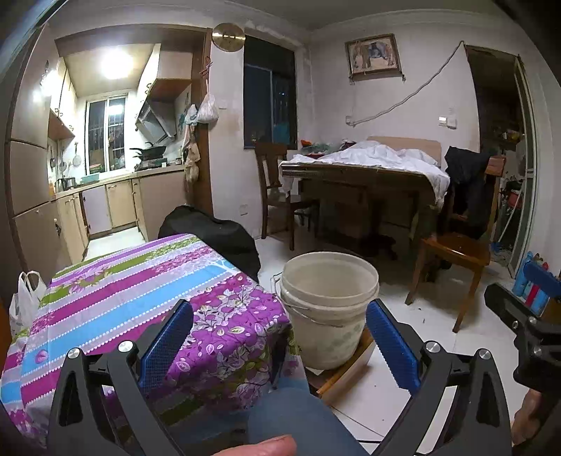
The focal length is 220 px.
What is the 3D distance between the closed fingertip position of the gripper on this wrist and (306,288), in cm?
52.5

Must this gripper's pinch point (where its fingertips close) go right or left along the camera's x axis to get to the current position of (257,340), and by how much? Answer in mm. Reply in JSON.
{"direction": "left", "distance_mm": 34}

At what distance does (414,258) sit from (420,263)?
1.951 feet

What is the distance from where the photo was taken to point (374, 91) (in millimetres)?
1598

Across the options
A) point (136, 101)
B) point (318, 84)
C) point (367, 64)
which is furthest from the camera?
point (136, 101)

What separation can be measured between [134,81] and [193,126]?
214.4cm

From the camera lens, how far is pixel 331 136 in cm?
216.1

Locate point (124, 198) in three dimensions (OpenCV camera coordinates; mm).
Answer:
(-2277, -602, 2536)

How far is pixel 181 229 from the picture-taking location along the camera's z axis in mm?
1426

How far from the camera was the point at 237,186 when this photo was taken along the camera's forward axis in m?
1.860

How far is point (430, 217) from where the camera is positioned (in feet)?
4.216

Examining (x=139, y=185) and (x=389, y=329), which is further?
(x=139, y=185)

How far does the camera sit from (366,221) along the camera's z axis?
1347mm

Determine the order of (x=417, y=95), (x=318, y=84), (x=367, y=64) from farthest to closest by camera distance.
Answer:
1. (x=318, y=84)
2. (x=367, y=64)
3. (x=417, y=95)

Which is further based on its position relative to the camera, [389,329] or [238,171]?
[238,171]

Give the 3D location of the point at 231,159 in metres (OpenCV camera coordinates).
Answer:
(-0.411, -0.691, 1.742)

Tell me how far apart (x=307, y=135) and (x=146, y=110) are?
2010mm

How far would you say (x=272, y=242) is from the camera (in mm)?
2030

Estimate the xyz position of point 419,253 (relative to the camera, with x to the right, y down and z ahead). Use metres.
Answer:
(0.726, 0.075, 0.947)

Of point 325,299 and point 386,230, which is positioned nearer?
point 325,299

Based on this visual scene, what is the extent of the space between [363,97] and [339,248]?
1.577m

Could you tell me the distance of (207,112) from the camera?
1.412 m

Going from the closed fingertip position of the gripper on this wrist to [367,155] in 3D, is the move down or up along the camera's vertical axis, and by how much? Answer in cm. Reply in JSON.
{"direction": "up", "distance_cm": 56.2}

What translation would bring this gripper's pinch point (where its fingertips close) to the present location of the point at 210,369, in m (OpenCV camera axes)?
(-0.099, 0.151, 0.127)

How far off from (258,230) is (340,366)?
5.683 ft

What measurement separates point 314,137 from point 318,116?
259mm

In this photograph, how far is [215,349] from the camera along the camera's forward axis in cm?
27.1
